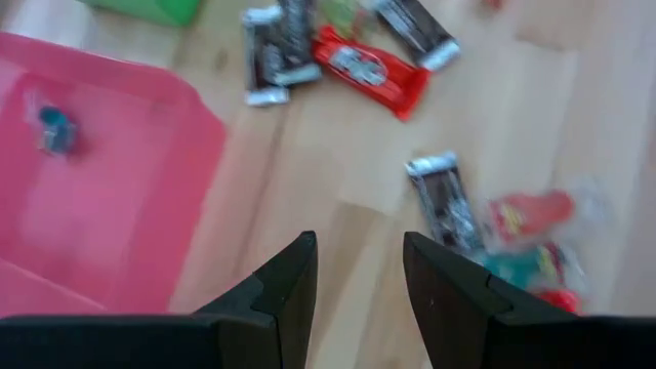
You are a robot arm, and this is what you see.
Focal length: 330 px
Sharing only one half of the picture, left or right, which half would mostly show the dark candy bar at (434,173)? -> Right.
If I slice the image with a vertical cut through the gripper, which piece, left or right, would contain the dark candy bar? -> Right.
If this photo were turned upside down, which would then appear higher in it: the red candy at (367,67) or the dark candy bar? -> The dark candy bar.
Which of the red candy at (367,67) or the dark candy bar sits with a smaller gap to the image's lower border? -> The dark candy bar.
